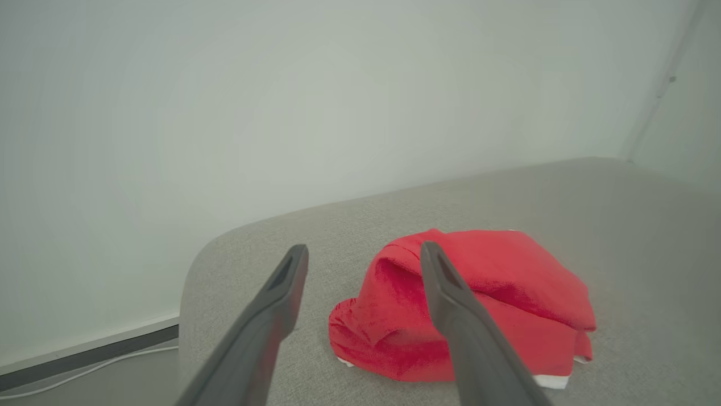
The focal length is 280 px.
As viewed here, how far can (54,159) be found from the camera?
0.403 m

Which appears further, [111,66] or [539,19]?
[539,19]

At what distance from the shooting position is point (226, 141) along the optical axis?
49.9 centimetres

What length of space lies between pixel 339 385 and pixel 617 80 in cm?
99.9

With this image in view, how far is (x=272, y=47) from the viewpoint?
1.507 feet

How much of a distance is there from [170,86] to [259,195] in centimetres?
22.5

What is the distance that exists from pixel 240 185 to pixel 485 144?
1.854 ft

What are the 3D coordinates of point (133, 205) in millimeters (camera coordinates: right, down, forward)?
(-399, 5, 482)

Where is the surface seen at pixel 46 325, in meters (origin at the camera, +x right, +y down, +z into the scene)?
(-0.630, 0.244, 0.508)

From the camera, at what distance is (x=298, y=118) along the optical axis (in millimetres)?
533

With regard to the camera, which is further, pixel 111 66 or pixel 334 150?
pixel 334 150

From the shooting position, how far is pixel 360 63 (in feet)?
1.735

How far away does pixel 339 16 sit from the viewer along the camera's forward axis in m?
0.478

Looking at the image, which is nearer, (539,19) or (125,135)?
(125,135)

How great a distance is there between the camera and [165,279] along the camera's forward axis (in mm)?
553

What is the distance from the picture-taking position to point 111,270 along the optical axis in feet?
1.686

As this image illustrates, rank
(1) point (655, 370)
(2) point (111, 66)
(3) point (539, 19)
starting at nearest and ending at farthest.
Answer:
(1) point (655, 370)
(2) point (111, 66)
(3) point (539, 19)

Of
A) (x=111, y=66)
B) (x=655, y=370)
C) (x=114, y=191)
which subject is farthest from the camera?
(x=114, y=191)

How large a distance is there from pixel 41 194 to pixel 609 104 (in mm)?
1267

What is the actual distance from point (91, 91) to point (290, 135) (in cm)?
29.0

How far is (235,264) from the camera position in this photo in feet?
1.044

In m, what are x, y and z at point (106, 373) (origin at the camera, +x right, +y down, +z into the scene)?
(-0.512, 0.340, 0.512)

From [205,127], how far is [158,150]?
0.083m
